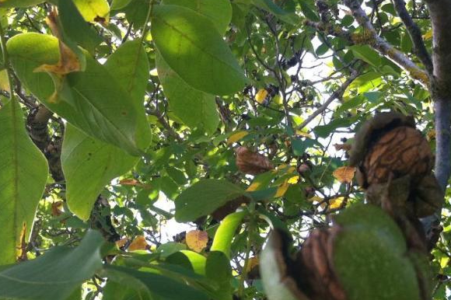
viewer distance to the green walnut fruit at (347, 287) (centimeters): 27.9
